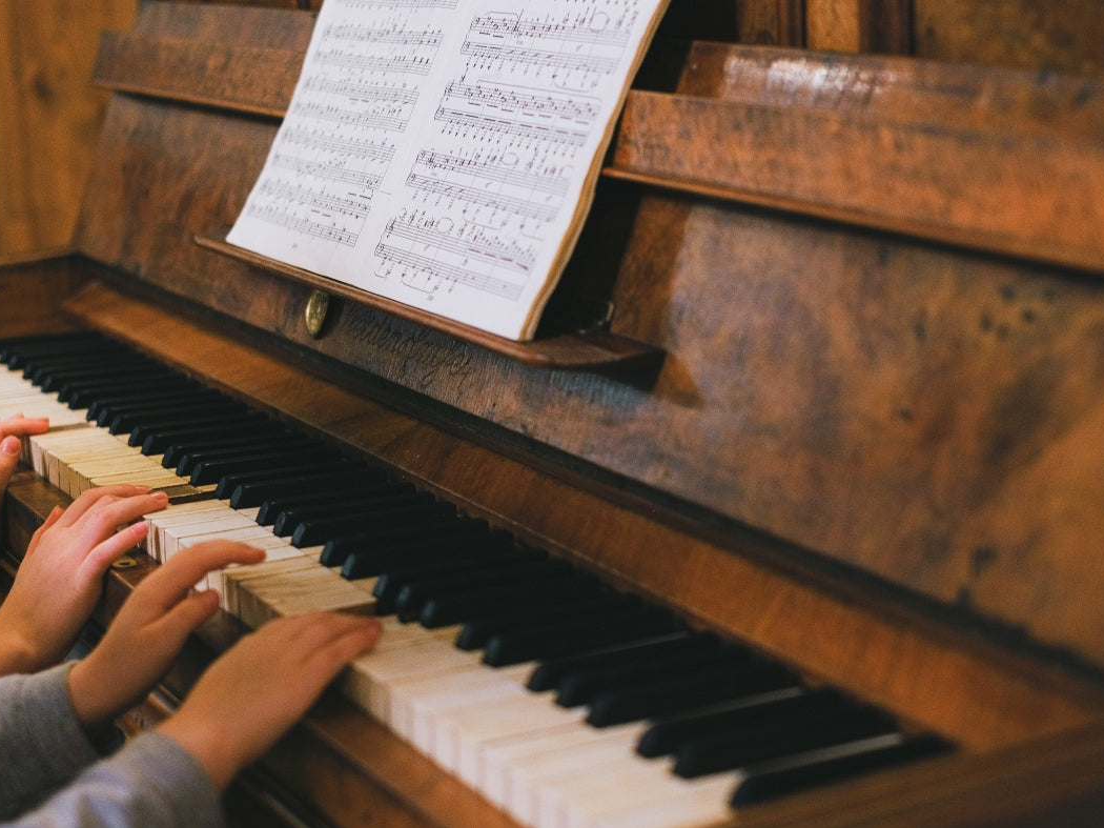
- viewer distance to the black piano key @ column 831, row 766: 79.1 centimetres
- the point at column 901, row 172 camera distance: 88.1 centimetres
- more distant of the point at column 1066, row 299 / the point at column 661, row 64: The point at column 661, row 64
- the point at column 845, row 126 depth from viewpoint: 90.3 centimetres
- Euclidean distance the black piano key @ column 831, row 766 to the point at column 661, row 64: 39.0 centimetres
